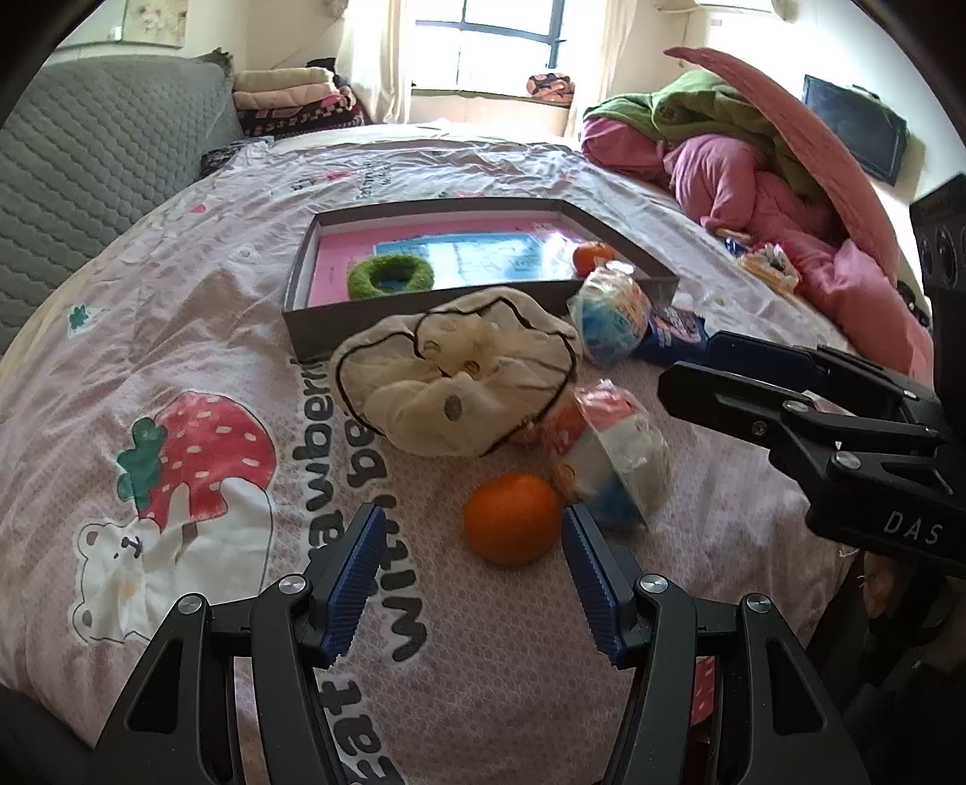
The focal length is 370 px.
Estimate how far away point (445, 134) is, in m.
1.051
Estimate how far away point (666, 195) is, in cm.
71.9
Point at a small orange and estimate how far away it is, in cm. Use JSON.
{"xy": [511, 516], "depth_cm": 13.7}
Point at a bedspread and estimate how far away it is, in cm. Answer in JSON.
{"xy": [159, 410], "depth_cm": 16.8}
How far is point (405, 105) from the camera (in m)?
1.885
